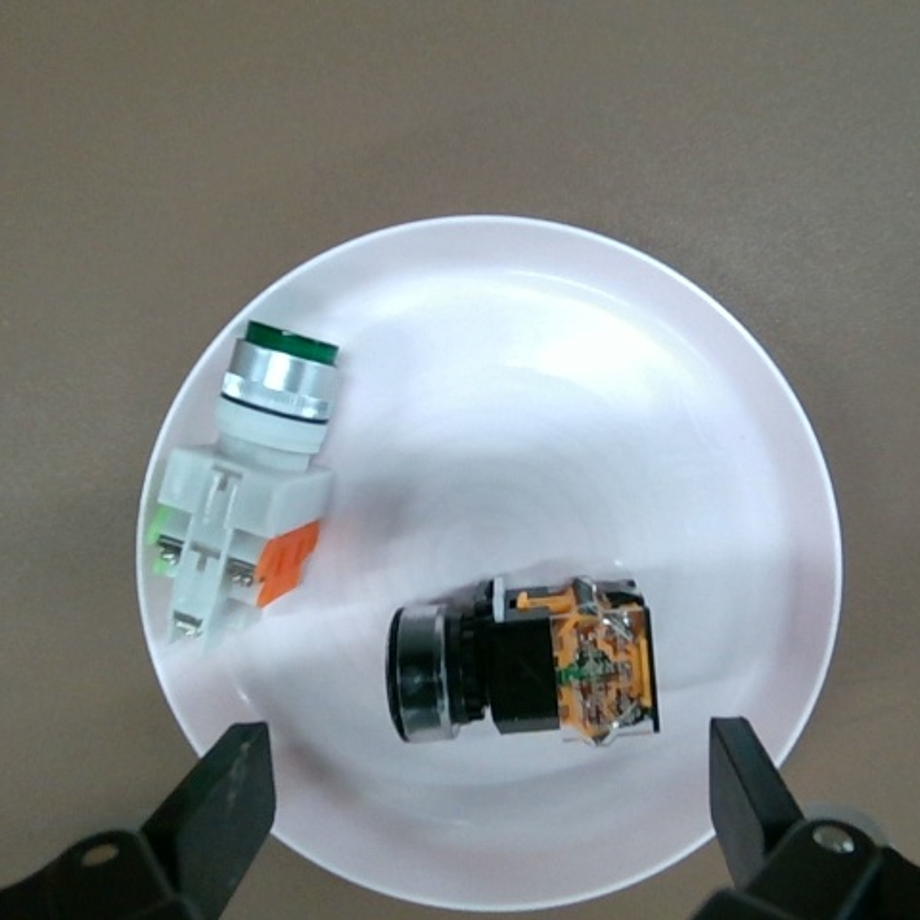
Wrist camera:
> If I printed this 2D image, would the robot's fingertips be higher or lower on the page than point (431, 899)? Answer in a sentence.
The robot's fingertips are higher in the 2D image.
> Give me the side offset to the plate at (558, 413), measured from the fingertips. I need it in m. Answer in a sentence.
For the fingers to line up with the plate, the hand should shift 0.017 metres right.
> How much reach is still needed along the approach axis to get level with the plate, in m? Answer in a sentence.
The axial distance from the jaws to the plate is 0.048 metres.
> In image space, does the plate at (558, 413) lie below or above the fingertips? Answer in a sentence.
In the picture, the plate at (558, 413) is above the fingertips.
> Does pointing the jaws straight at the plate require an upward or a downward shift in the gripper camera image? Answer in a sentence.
Per the wrist feed, pointing the jaws at the plate needs a move up.
